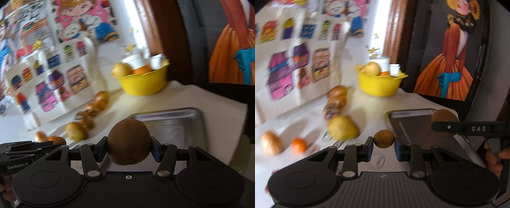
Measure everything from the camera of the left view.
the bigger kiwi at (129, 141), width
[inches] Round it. 2 in.
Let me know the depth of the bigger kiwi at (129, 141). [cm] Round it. 11 cm.
